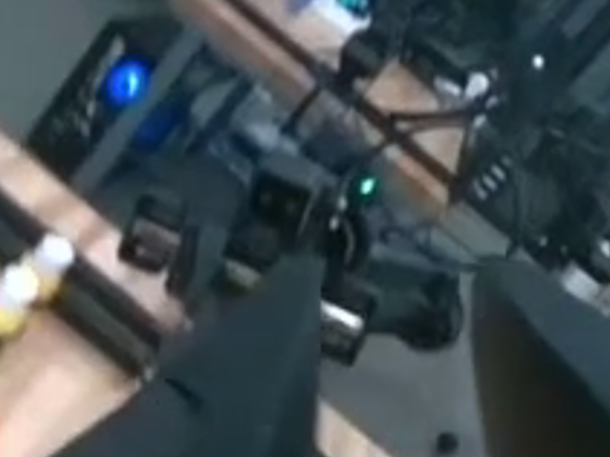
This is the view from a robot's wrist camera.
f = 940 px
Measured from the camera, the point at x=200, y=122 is 309 cm away.
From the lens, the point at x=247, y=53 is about 202 cm away.
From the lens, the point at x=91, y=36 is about 391 cm away.
